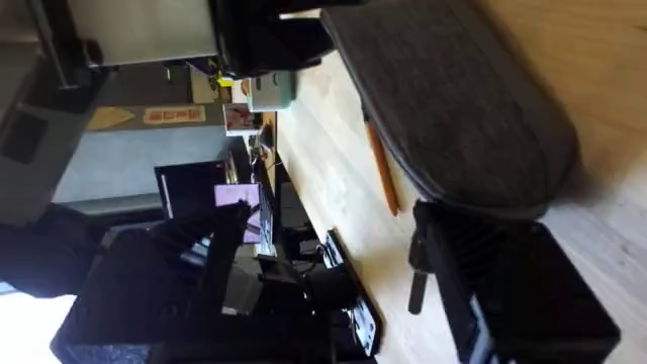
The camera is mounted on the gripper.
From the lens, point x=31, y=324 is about 258cm away.
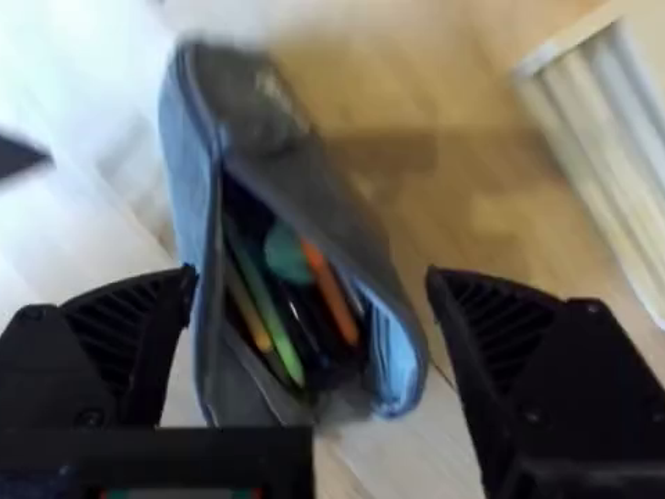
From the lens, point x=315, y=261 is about 29cm away.
